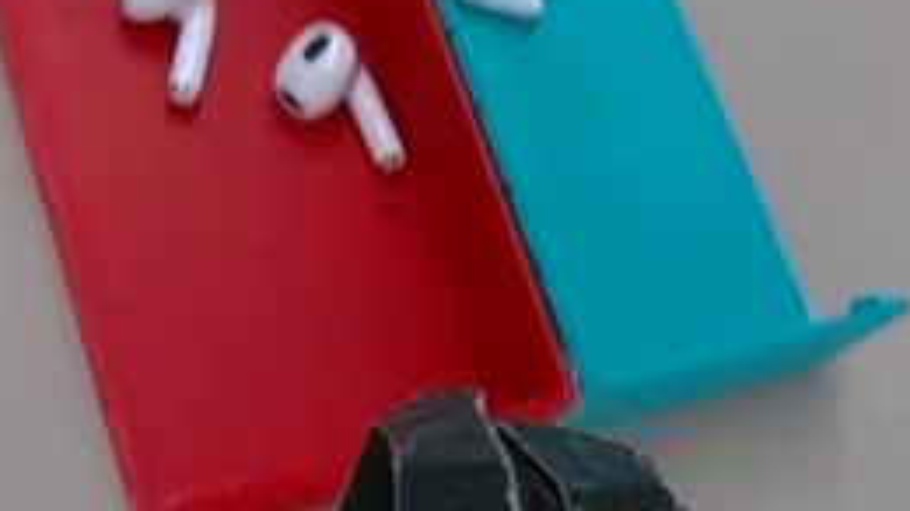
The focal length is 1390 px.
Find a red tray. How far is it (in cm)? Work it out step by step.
Location: (271, 292)
Edges: (33, 151), (441, 36)
Size in the image = sqrt((441 - 33)^2 + (151 - 36)^2) = 424 px
True size: about 8.0 cm
Depth = focal length * true size / size in the image = 1390 * 8.0 / 424 = 26.2 cm
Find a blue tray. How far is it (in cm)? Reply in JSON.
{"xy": [670, 274], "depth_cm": 28.6}
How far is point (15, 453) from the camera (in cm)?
24.0
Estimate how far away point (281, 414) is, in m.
0.25
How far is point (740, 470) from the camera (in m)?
0.28
